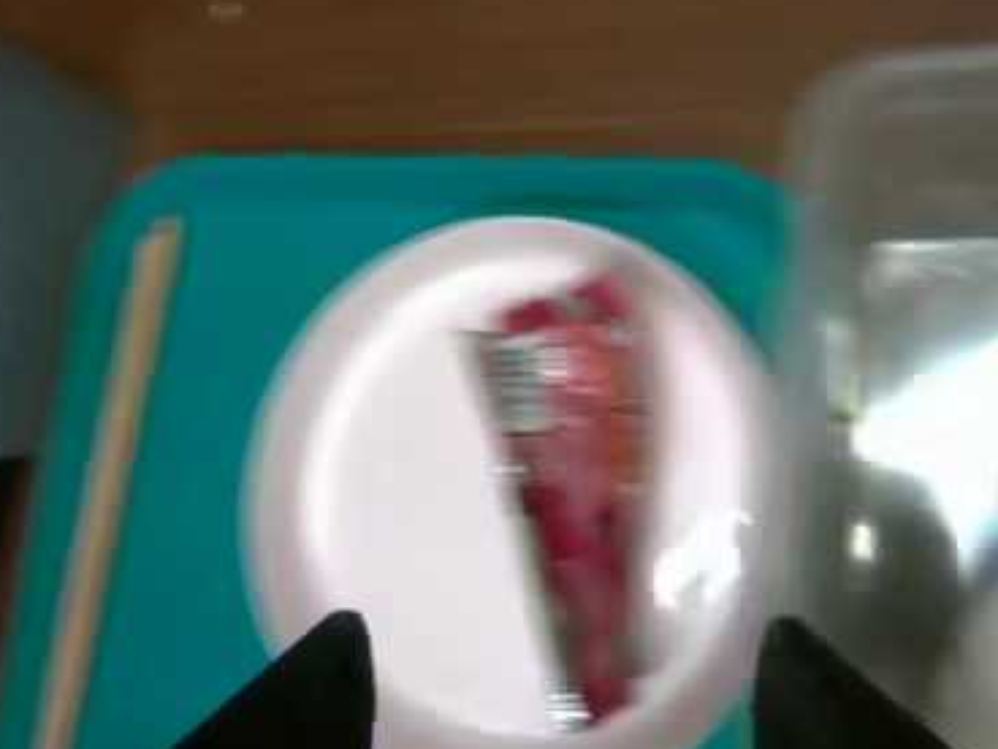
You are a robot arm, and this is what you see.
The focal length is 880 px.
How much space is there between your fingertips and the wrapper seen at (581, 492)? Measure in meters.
The gap from the gripper tips to the wrapper seen at (581, 492) is around 0.178 m.
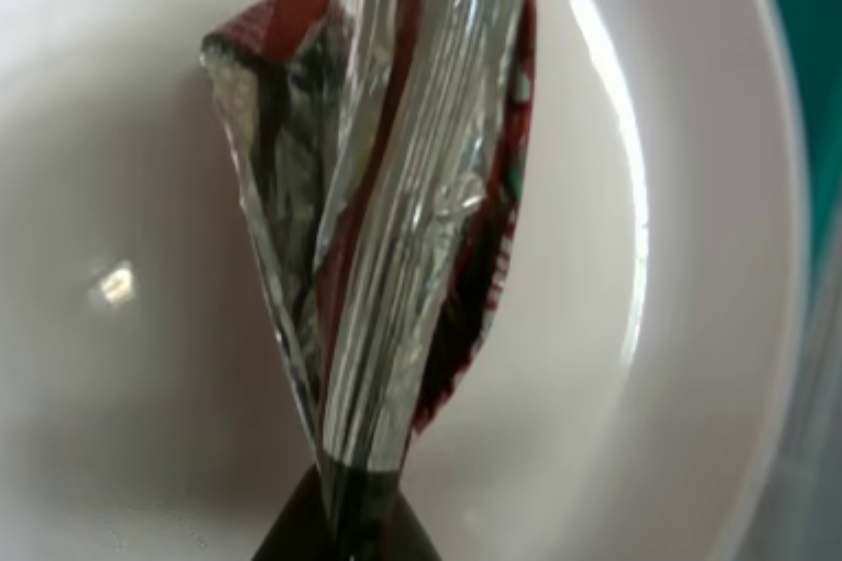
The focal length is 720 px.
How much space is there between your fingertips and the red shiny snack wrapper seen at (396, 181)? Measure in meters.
The gap from the gripper tips to the red shiny snack wrapper seen at (396, 181) is around 0.045 m.
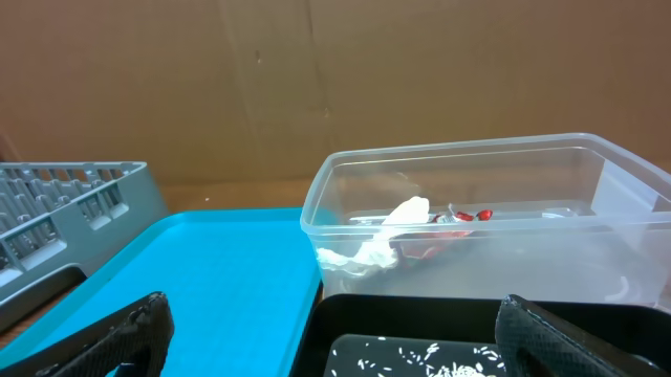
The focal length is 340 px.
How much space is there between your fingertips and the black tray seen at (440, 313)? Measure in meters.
The gap from the gripper tips to the black tray seen at (440, 313) is around 0.220 m.
